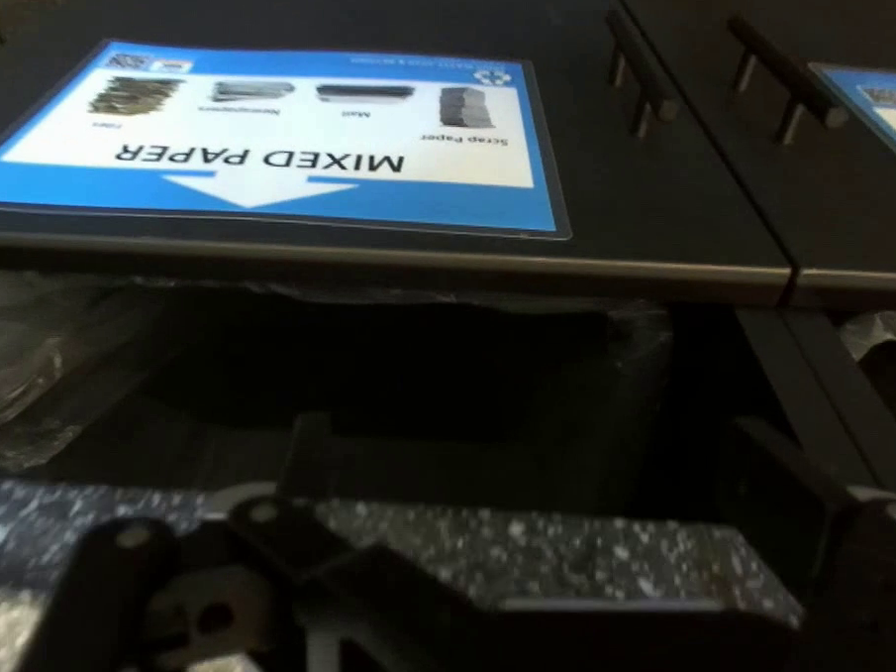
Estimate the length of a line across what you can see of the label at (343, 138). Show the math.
Real size: about 27.9 cm
Endpoints: (19, 123), (548, 149)
Size in the image = sqrt((548 - 19)^2 + (149 - 123)^2) = 530 px
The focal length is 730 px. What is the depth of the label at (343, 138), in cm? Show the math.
Depth = focal length * real size / size in the image = 730 * 27.9 / 530 = 38.4 cm
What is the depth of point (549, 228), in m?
0.319
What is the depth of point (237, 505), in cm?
11.6
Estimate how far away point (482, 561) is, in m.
0.173
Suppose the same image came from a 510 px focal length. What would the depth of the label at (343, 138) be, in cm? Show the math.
Depth = focal length * real size / size in the image = 510 * 27.9 / 530 = 26.8 cm
